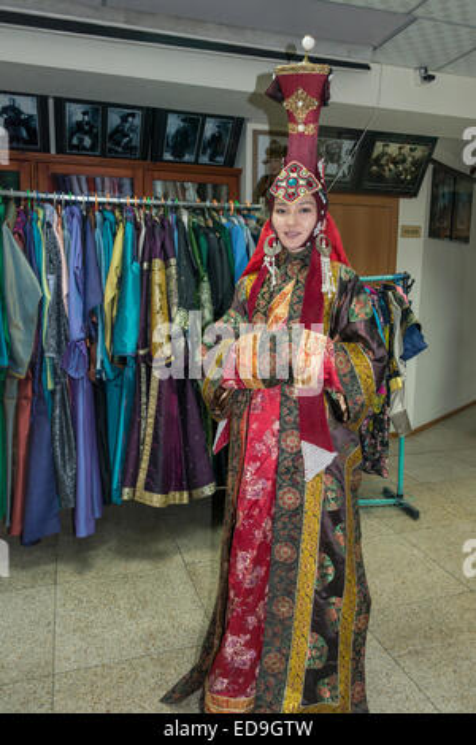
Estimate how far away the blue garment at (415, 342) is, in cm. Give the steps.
Opposite edges: (413, 323), (413, 358)
True span ≈ 18.6 cm
Span in the image = 358 − 323 = 35 px
Focal length ≈ 530 px
Depth = focal length × true span / span in the image = 530 × 18.6 / 35 = 281.7 cm
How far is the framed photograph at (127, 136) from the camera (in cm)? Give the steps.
Opposite edges: (125, 106), (125, 158)
True span ≈ 31.7 cm
Span in the image = 158 − 106 = 52 px
Depth = focal length × true span / span in the image = 530 × 31.7 / 52 = 323.1 cm
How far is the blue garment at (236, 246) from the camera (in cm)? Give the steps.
Opposite edges: (229, 219), (238, 279)
True span ≈ 28.1 cm
Span in the image = √((238 − 229)² + (279 − 219)²) = 61 px
Depth = focal length × true span / span in the image = 530 × 28.1 / 61 = 244.1 cm
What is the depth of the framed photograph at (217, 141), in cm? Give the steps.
Opposite edges: (224, 116), (216, 166)
True span ≈ 32.2 cm
Span in the image = √((224 − 216)² + (166 − 116)²) = 51 px
Depth = focal length × true span / span in the image = 530 × 32.2 / 51 = 334.6 cm
